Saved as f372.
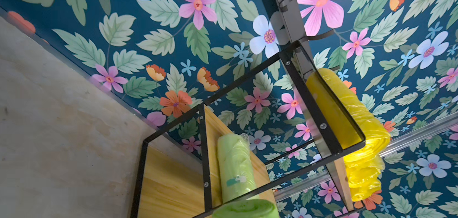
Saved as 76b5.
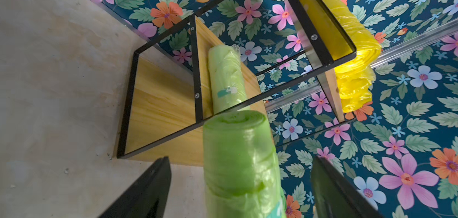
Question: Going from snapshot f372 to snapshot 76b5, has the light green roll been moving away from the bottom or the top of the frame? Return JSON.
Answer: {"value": "the bottom"}

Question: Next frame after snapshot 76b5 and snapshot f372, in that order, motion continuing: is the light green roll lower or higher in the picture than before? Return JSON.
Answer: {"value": "lower"}

